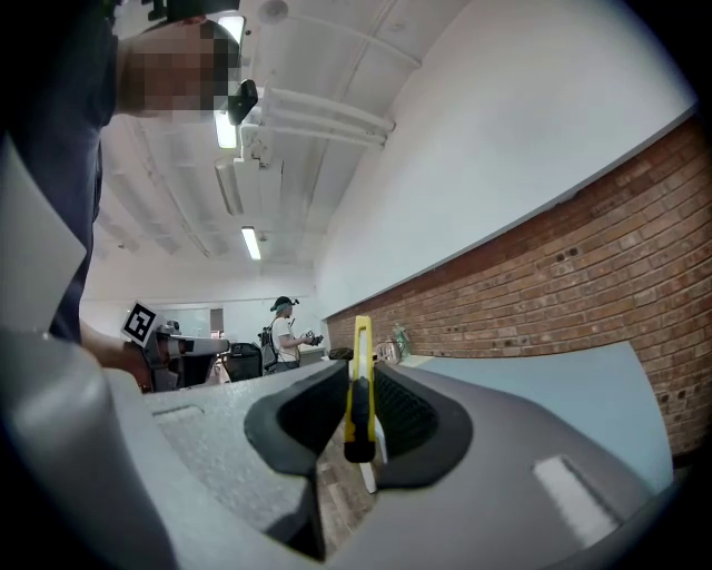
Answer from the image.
How much distance separates the camera from the utility knife at pixel column 362, row 366? In meters, please. A rough figure will do.

0.1 metres

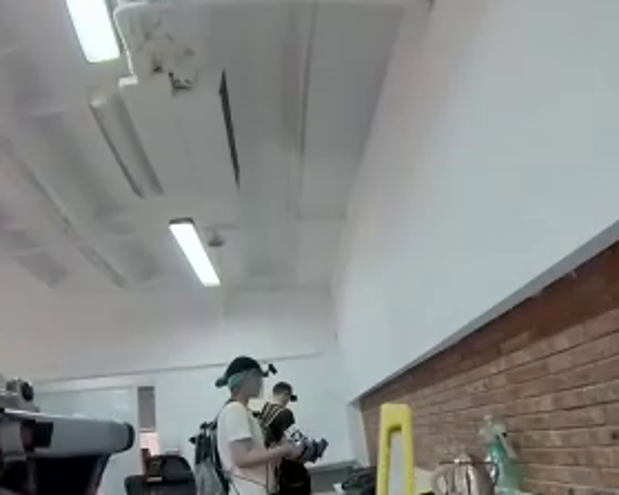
How much distance separates the camera from the yellow utility knife at pixel column 389, row 453? In meters, please. A rough figure will do.

0.1 metres

